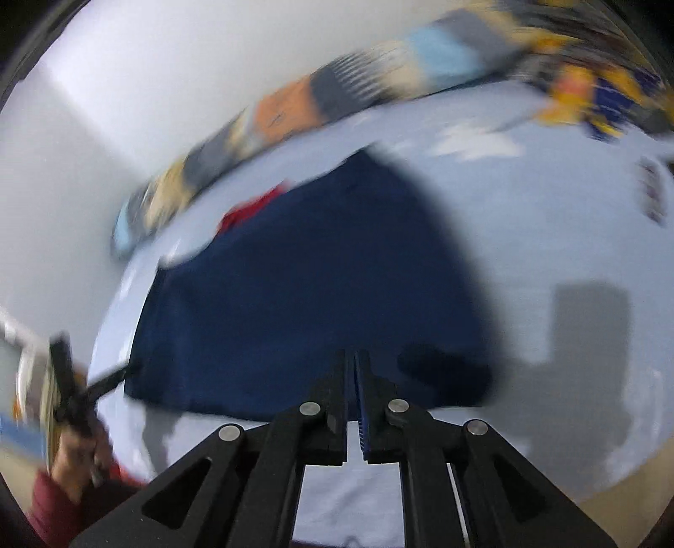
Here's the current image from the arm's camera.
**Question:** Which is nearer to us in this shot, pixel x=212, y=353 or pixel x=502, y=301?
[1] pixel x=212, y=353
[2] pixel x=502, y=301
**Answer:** [2]

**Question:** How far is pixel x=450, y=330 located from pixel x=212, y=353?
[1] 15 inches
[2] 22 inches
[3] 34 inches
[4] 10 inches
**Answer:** [4]

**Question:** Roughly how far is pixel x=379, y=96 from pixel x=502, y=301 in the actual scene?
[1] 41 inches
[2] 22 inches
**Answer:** [2]

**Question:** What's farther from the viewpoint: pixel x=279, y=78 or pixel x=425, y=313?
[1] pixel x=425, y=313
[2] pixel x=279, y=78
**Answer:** [2]

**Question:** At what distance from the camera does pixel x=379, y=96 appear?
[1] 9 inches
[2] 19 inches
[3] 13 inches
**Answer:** [2]

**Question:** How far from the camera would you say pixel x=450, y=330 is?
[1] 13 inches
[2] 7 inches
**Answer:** [2]

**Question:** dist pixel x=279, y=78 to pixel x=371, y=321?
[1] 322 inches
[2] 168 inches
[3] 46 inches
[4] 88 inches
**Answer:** [3]

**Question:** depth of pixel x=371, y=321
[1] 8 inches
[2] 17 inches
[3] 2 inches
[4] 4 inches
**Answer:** [1]

